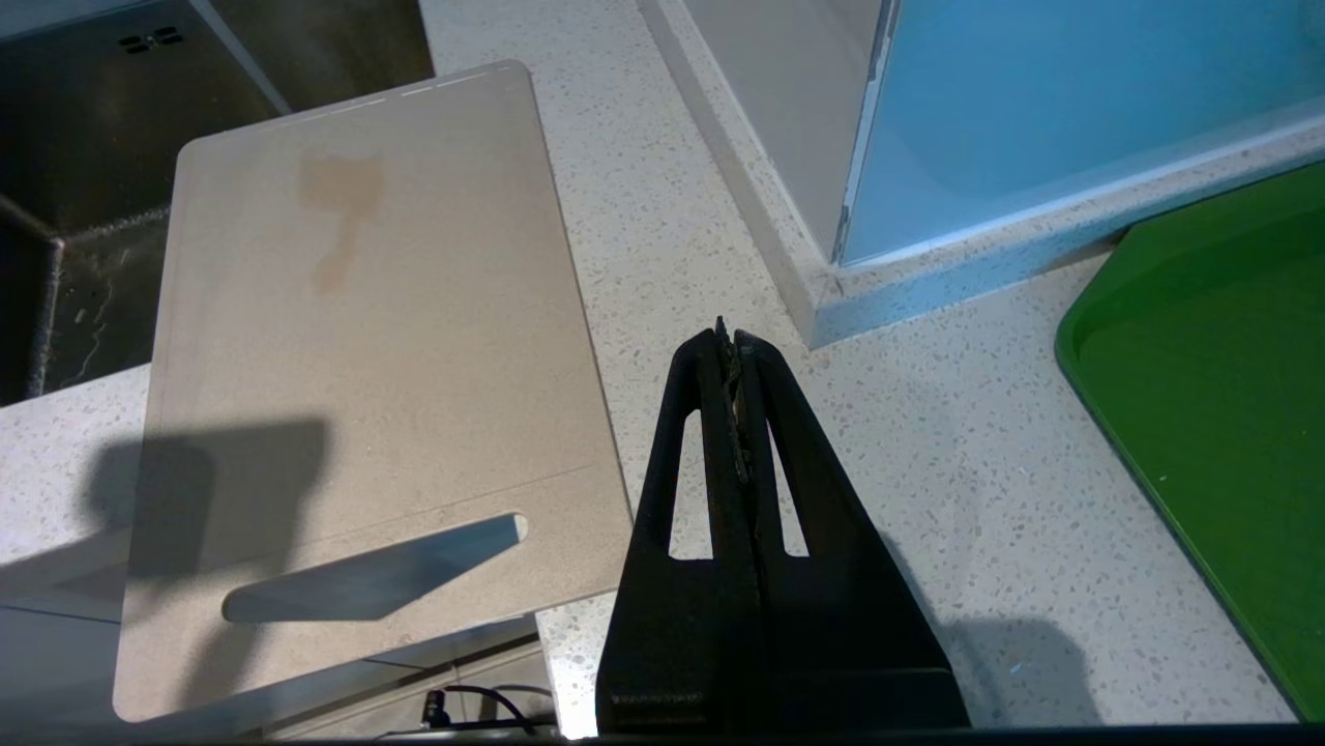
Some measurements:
Measured from the camera's view, what's the offset of the green tray at (1222, 415) from the cutting board at (351, 363) in left/right, up/down and forward/back? right 445mm / down 26mm / back 68mm
Would you say the cutting board at (351, 363) is narrower than 380mm? yes
